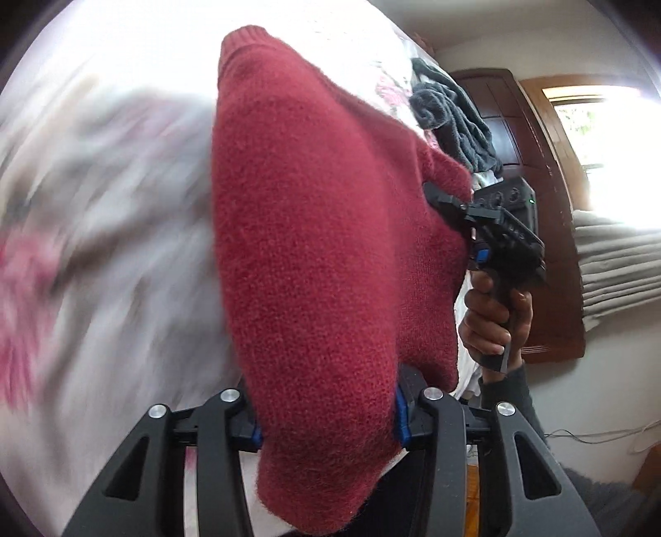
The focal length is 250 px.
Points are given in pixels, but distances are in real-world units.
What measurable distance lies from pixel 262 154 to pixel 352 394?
0.087 metres

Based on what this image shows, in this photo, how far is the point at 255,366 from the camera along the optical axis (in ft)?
0.247

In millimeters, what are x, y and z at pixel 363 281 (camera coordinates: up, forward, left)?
(0, 89, -11)

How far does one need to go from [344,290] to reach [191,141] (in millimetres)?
175

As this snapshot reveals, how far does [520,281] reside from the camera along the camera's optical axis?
200mm

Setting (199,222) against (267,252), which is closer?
(267,252)

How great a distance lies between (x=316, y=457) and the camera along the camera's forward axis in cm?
7.4

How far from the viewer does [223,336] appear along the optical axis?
0.166 m

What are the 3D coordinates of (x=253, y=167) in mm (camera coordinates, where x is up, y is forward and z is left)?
(39, 78, 26)

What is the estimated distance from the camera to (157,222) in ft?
0.443

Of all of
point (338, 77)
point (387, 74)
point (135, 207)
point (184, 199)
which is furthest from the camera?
point (387, 74)

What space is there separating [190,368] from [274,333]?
110mm

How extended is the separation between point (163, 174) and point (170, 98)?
0.264 ft

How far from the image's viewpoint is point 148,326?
125 mm

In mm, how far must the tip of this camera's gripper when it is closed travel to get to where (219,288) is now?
91

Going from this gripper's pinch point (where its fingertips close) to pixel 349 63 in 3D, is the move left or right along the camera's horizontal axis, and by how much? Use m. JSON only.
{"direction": "right", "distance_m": 0.040}

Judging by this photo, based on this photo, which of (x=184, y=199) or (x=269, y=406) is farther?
(x=184, y=199)

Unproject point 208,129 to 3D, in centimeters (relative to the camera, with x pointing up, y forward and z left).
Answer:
(12.7, 16.5, 10.2)

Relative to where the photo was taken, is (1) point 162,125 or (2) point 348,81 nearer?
(1) point 162,125

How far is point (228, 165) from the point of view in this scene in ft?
0.261

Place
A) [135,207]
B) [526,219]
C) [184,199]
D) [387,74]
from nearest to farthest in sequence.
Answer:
1. [135,207]
2. [184,199]
3. [526,219]
4. [387,74]

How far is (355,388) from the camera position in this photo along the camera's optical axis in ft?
0.254

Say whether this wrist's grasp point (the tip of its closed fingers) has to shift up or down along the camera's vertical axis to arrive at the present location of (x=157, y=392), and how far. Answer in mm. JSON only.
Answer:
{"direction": "down", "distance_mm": 36}

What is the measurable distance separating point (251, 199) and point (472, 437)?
0.109 m

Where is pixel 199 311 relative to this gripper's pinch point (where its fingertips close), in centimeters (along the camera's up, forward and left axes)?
(1.4, 2.3, 8.8)

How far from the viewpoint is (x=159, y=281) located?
0.437ft

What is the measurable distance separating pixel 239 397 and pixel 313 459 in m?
0.035
